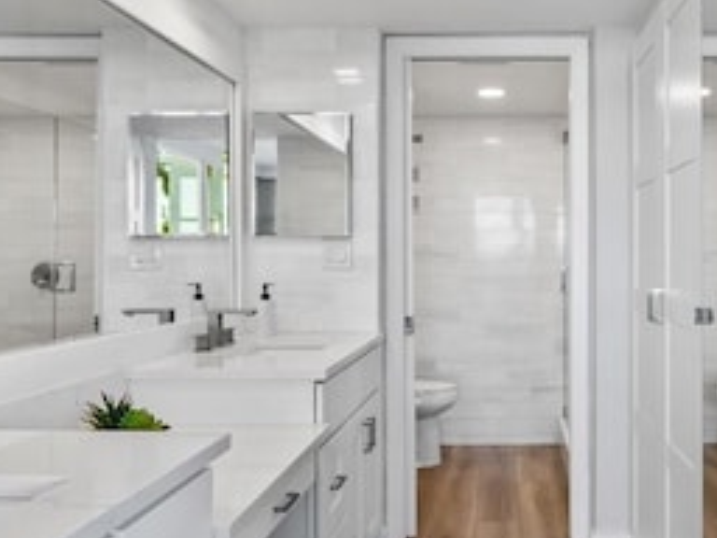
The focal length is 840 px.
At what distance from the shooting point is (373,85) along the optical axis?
12.2ft

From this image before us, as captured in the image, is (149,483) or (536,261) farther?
(536,261)

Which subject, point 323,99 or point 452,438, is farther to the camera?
point 452,438

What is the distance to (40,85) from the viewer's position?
2254mm

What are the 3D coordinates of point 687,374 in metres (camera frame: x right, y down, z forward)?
(0.99, 0.32, 2.40)

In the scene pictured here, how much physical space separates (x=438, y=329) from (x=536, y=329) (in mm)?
650

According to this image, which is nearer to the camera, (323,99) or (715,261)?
(715,261)

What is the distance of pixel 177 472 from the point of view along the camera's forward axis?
1.42 metres

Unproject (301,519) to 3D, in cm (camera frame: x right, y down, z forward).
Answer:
(-15, 75, 259)

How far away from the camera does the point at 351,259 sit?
3718 millimetres

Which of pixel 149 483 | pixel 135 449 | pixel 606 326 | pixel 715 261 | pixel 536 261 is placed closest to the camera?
pixel 149 483

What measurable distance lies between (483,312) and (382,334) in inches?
74.6

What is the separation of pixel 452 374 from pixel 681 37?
3380mm

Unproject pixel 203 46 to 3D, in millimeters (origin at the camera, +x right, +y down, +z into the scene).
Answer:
(-558, -836, 3291)

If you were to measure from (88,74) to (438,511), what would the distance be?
9.13ft

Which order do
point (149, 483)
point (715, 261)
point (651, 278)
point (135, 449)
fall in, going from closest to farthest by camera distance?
1. point (149, 483)
2. point (135, 449)
3. point (715, 261)
4. point (651, 278)

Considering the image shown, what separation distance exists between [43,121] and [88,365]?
0.70 m

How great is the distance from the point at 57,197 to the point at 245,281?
141cm

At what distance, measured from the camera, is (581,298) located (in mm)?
3611

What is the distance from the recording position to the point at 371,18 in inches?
139

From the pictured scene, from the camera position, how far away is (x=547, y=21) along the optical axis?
346 cm

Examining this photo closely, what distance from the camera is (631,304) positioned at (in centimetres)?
349

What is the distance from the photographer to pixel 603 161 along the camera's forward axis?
11.7 feet
